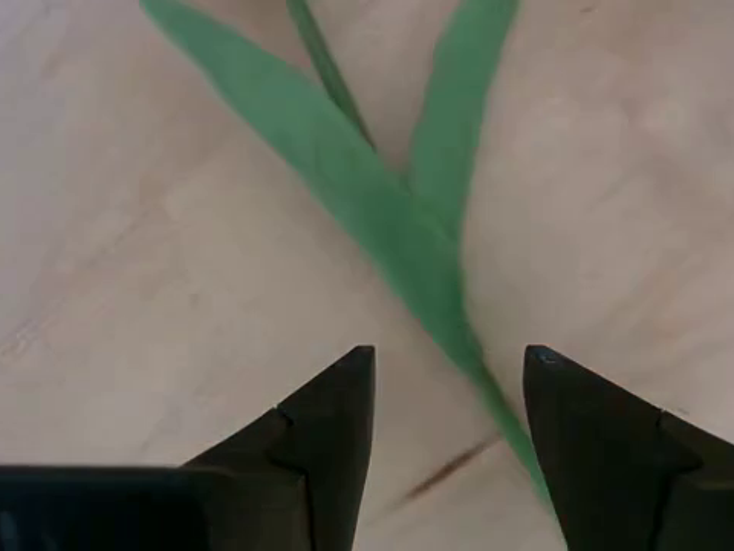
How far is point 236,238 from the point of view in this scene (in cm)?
12.7

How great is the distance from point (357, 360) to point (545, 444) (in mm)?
37

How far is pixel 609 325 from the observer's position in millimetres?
117

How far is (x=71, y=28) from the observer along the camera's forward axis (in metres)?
0.13

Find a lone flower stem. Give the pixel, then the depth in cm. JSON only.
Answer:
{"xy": [352, 182], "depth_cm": 12.4}

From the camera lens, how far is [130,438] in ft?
0.41

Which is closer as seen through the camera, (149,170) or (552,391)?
(552,391)

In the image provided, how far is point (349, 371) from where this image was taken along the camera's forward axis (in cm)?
8.8

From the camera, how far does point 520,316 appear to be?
0.12 m

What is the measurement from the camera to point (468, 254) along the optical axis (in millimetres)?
121

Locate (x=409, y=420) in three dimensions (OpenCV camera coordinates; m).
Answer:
(0.010, 0.035, 0.120)

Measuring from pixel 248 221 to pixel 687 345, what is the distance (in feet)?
0.37

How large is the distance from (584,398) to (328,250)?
0.233 ft

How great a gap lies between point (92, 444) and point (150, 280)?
0.142 ft

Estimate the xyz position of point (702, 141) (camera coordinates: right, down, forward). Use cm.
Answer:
(8.3, -3.3, 11.8)

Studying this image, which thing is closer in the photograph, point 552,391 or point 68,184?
point 552,391

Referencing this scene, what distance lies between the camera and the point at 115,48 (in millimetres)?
133
